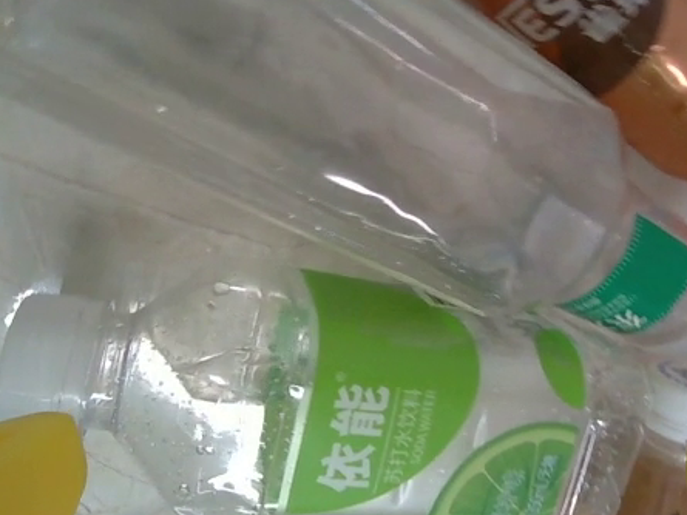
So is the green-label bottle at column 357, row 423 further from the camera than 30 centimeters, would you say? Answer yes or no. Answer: no
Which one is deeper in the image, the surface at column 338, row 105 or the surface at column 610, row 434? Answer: the surface at column 610, row 434
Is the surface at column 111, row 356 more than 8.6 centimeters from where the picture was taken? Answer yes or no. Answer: yes
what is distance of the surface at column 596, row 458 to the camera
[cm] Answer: 16.5 centimeters
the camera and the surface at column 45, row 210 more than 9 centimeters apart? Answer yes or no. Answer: yes
